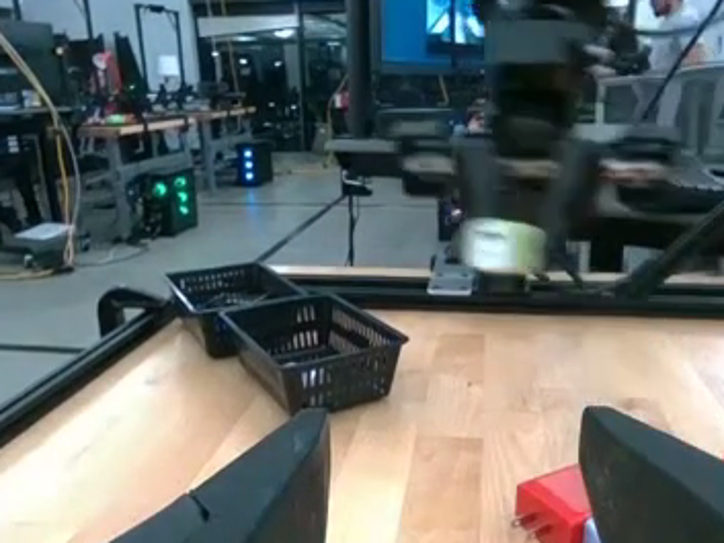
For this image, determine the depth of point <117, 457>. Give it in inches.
18.5
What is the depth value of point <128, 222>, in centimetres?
472.8
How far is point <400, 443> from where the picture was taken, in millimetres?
475
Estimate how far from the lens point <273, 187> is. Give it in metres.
5.872
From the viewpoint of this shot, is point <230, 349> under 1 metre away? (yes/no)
Yes
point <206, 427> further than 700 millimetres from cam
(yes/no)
No
